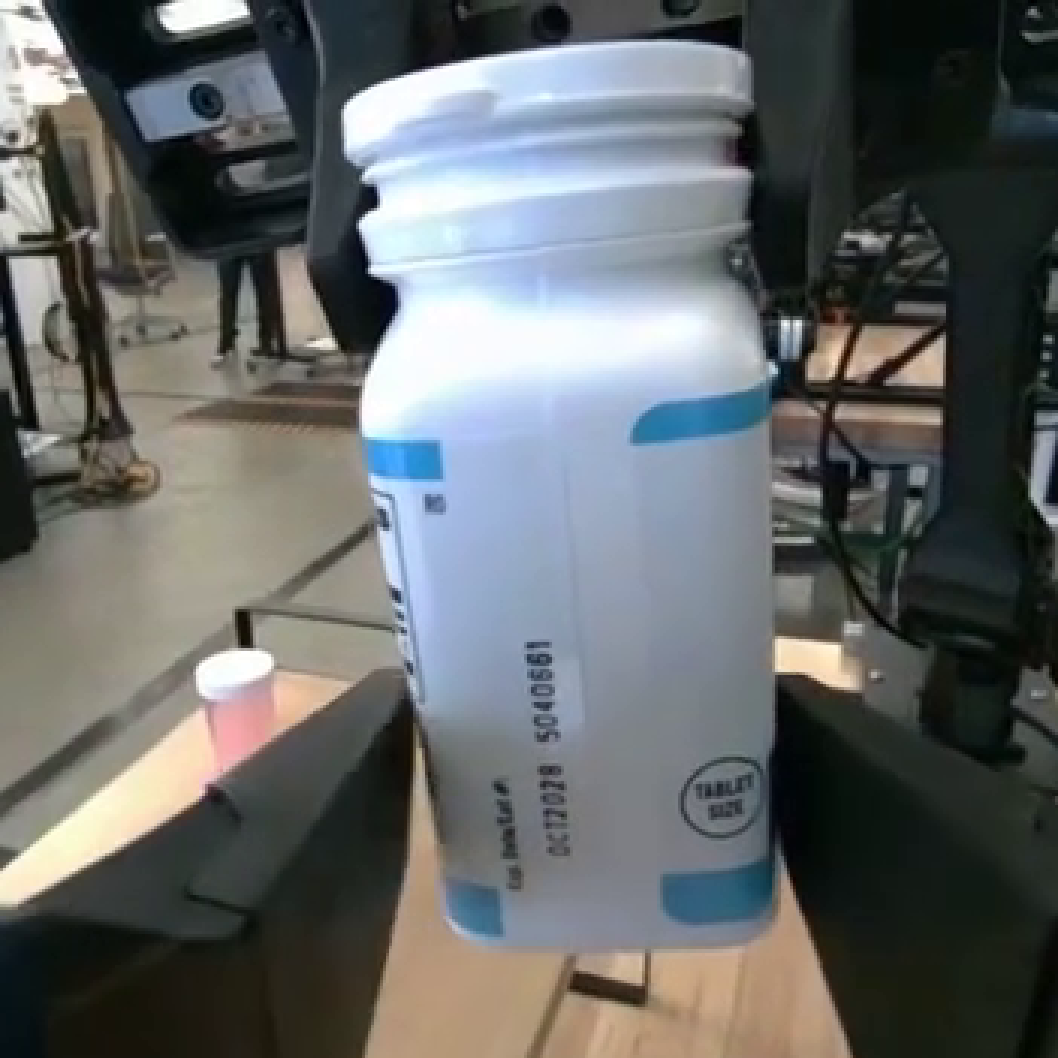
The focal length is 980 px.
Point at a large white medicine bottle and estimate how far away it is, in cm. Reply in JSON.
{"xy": [577, 480], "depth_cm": 8.5}
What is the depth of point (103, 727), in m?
2.340
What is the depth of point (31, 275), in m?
4.661
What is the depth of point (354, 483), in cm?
414.9
